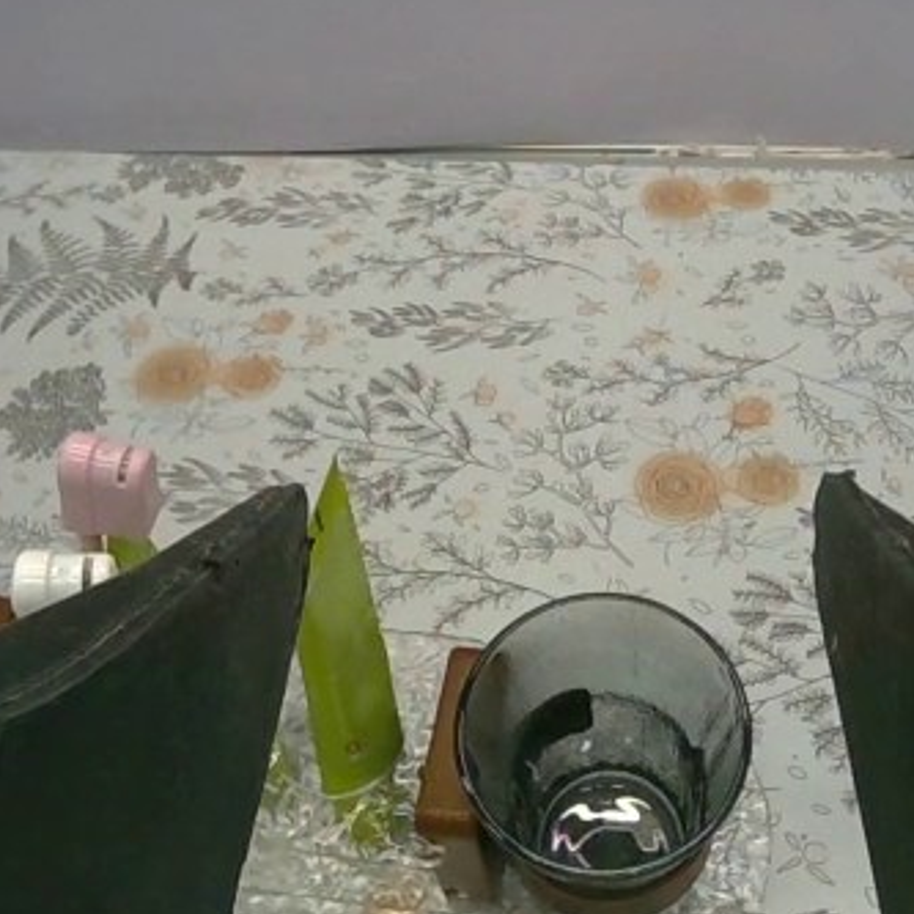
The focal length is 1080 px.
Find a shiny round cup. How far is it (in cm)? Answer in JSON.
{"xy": [602, 709], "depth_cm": 34.9}
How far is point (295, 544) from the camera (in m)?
0.14
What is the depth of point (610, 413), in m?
0.52
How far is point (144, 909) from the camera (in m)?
0.09
